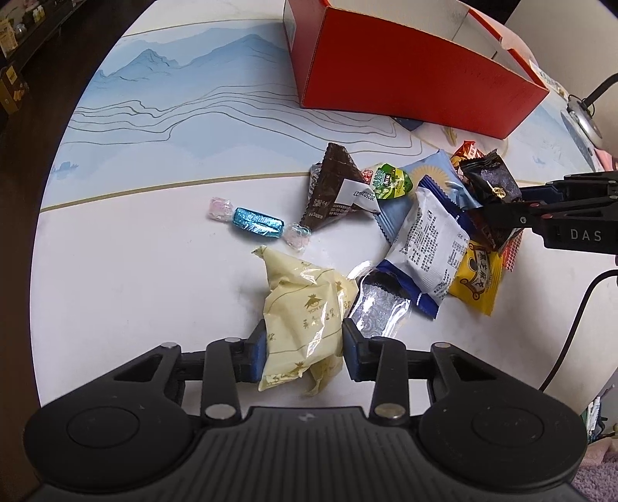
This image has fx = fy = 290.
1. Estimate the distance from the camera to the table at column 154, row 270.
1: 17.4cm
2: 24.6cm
1: 17.4cm
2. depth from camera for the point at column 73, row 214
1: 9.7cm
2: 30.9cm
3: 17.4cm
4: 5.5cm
3: 17.4cm
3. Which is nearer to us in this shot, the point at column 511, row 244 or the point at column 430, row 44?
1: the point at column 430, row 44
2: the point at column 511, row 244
1: the point at column 430, row 44
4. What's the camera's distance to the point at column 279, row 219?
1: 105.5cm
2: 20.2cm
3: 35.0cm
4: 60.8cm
2: 20.2cm
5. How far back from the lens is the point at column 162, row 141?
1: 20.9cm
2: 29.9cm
1: 20.9cm
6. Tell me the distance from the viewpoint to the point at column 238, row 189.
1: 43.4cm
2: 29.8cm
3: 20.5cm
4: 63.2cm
3: 20.5cm
